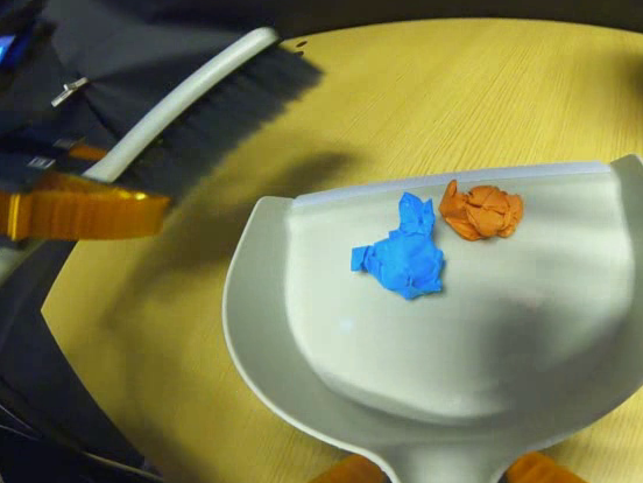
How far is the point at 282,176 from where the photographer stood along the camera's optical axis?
0.303 meters

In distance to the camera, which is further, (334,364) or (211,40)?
(211,40)

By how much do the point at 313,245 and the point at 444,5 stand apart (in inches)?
20.11

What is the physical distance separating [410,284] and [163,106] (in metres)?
0.153

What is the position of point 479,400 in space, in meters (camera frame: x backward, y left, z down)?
(-0.117, -0.056, 0.068)

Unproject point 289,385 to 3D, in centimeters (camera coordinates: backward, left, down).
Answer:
(-13.6, 1.6, 6.2)

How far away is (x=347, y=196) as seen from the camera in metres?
0.190

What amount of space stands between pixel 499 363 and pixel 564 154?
0.163m

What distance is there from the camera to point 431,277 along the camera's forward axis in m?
0.152

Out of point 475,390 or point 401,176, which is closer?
point 475,390

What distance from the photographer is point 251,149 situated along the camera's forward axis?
36.1 cm

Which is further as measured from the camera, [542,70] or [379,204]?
[542,70]

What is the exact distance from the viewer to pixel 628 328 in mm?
97

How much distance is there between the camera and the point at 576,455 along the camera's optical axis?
0.099 meters

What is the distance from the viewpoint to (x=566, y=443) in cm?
10.5

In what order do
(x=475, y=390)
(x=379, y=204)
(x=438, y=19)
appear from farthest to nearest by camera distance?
(x=438, y=19)
(x=379, y=204)
(x=475, y=390)

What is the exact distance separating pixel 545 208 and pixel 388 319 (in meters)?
0.092

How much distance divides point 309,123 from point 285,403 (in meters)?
0.293

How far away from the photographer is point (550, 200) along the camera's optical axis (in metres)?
0.146

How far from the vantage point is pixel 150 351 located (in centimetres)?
25.7

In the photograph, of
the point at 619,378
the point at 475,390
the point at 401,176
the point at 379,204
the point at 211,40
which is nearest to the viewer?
the point at 619,378

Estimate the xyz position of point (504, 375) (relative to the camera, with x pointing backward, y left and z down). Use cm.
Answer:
(-11.9, -6.7, 5.8)

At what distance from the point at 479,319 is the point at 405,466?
74mm
